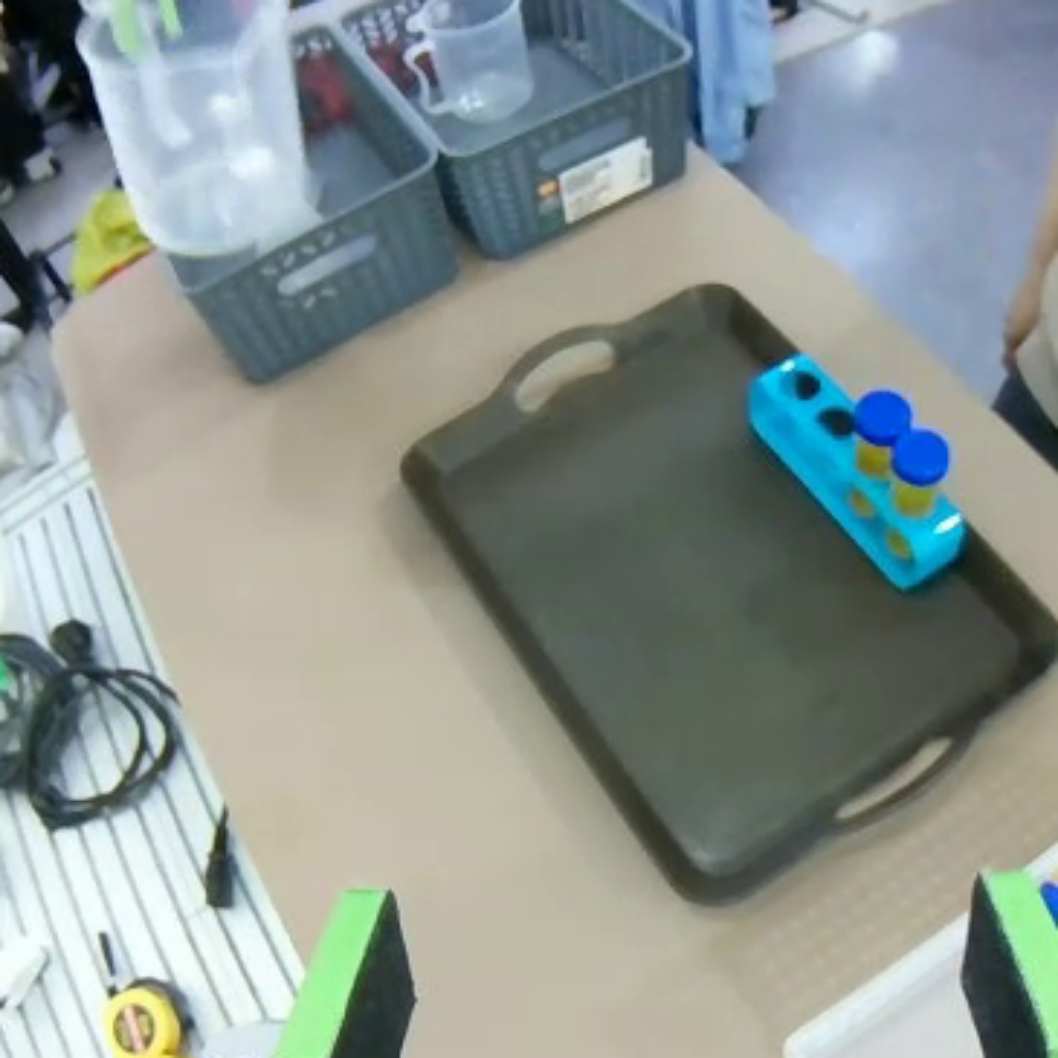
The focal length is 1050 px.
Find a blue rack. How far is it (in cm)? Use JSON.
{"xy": [801, 413], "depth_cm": 67.0}
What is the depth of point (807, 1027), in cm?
50.6
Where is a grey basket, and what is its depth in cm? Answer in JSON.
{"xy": [601, 128], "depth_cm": 77.8}
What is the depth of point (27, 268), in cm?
196.7
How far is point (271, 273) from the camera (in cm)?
71.9
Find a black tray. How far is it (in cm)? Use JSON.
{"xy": [757, 694], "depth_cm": 64.7}
